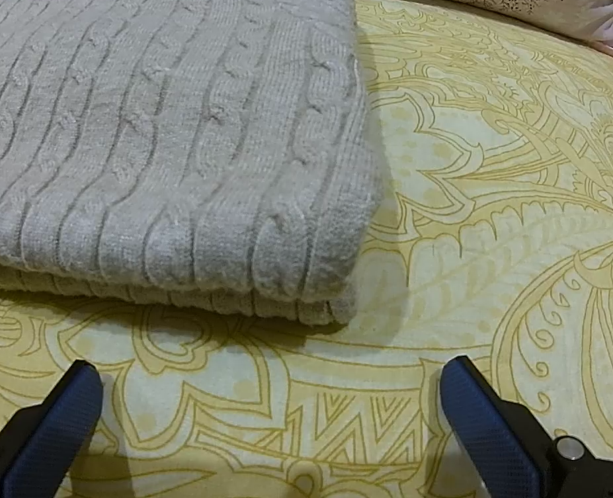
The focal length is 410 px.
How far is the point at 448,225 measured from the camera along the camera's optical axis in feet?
0.471

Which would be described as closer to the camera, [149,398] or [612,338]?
[149,398]

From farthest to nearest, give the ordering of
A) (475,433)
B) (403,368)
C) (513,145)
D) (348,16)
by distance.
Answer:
1. (513,145)
2. (348,16)
3. (403,368)
4. (475,433)

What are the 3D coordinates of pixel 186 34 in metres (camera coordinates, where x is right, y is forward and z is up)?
(-0.040, 0.122, 0.075)

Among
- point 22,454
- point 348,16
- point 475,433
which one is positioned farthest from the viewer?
point 348,16

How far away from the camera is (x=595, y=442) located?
0.098 meters

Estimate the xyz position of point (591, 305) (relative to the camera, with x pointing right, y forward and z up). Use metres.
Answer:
(0.112, 0.128, -0.021)

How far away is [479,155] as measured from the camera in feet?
0.552

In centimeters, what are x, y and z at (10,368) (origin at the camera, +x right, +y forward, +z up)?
(-9.1, 9.8, -3.7)

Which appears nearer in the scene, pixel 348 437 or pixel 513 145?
pixel 348 437

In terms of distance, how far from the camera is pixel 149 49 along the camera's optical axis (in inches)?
4.58

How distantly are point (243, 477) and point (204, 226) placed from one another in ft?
0.207

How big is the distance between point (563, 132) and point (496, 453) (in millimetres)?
188

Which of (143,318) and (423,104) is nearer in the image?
(143,318)

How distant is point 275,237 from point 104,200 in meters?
0.047

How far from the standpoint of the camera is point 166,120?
105 millimetres

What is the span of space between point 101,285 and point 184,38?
0.085 m

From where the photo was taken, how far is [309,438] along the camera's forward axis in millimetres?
98

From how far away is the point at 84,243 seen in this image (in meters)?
0.089

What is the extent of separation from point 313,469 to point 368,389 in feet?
0.088

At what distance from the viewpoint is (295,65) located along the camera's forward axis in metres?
0.113

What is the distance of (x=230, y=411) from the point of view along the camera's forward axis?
3.93 inches

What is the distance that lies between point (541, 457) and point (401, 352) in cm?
5.6
